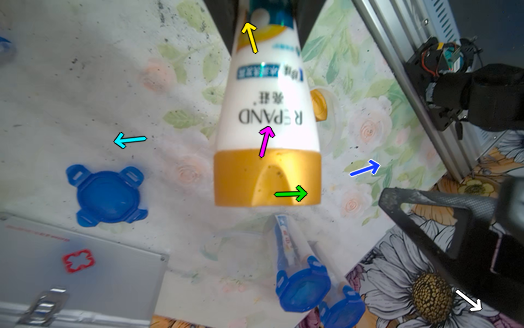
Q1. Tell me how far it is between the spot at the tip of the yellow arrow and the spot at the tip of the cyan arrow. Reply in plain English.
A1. Roughly 31.0 centimetres.

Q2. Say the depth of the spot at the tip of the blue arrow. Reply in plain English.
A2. 43.0 centimetres from the camera.

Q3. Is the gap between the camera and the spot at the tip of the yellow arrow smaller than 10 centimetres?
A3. yes

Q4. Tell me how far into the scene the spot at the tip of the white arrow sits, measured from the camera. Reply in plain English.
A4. Close to 39.5 centimetres.

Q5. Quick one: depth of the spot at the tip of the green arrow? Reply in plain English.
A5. Approximately 6.2 centimetres.

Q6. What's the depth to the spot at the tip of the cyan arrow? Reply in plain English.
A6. 28.2 centimetres, roughly.

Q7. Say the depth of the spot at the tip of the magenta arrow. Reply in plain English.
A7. Close to 6.1 centimetres.

